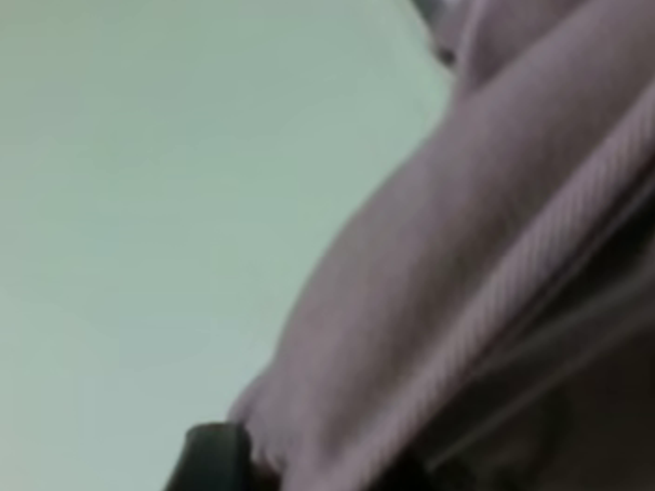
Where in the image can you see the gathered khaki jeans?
[574, 265]

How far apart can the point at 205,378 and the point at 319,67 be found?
100mm

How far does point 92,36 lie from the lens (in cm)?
39.5

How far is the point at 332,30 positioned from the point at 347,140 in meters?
0.037

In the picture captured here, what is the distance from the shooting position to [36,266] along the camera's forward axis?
1.254 ft

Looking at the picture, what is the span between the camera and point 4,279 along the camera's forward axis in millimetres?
389

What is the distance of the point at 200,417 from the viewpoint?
0.337 metres

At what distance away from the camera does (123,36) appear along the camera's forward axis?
1.271ft

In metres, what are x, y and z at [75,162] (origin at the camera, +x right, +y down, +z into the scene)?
(-0.087, -0.029, 0.384)

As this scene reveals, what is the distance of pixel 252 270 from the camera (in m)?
0.339

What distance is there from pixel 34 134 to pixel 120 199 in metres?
0.052

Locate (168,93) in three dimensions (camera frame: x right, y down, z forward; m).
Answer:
(-0.053, -0.050, 0.371)

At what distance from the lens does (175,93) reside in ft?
1.211

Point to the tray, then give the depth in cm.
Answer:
(71, 265), 37.4 cm

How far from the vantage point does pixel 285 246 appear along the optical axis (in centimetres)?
33.5

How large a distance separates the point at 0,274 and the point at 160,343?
0.257 ft
